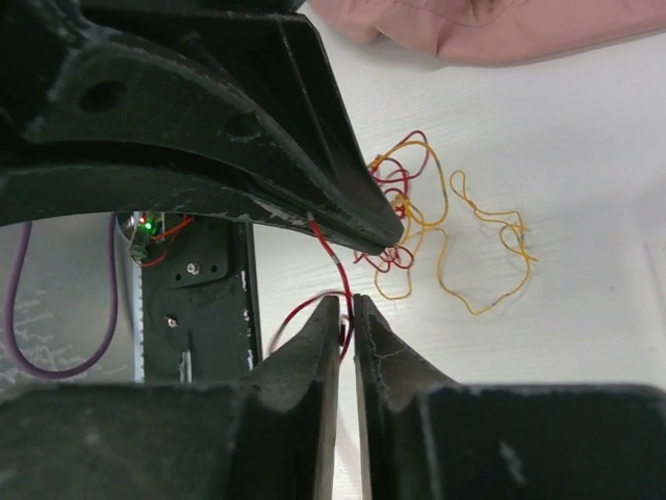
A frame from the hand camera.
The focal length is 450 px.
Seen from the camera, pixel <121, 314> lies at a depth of 44.9 centimetres.
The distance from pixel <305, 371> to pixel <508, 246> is 27.1 centimetres.
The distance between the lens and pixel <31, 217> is 9.6 centimetres.
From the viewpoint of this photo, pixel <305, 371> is 8.3 centimetres away.
